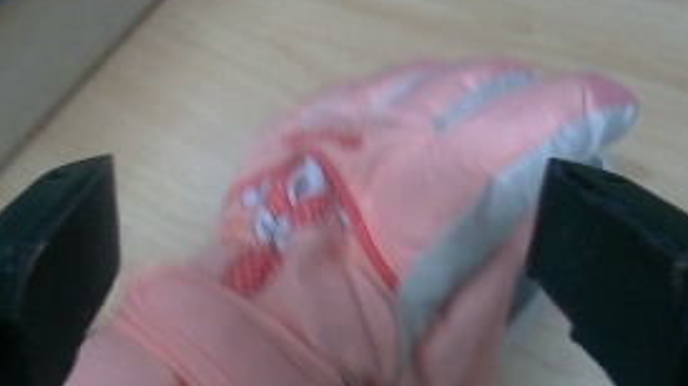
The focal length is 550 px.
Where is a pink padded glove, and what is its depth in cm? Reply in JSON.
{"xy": [292, 352], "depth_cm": 12.1}
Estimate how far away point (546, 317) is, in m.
0.20
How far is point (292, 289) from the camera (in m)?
0.13
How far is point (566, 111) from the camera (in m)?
0.15
